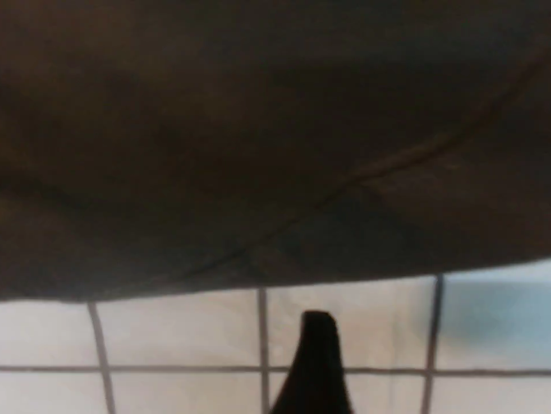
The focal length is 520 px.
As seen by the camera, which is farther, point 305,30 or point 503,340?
point 503,340

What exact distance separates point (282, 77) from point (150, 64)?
30 millimetres

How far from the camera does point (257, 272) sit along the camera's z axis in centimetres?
14.0

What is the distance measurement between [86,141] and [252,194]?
0.042 m

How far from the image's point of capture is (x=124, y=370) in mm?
157

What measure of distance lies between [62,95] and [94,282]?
51 millimetres

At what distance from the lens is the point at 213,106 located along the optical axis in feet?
0.401

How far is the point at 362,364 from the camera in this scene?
0.495ft

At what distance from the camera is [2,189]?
13.3cm

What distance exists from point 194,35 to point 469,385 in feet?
0.400

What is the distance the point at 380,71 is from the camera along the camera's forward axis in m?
0.117

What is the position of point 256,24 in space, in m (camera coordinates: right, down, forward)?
(-0.004, -0.040, 0.115)

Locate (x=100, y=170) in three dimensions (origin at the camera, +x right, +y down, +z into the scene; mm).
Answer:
(-44, -9, 130)

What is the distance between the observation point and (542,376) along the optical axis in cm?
14.9

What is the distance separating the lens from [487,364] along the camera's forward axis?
148mm

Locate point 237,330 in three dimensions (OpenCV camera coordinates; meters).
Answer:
(-0.011, 0.035, 0.148)

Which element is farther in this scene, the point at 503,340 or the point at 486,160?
the point at 503,340

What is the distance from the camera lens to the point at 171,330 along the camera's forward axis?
15.0 cm

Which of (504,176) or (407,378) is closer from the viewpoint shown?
(504,176)

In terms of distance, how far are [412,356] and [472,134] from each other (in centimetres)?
6.6

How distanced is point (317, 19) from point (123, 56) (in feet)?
0.145
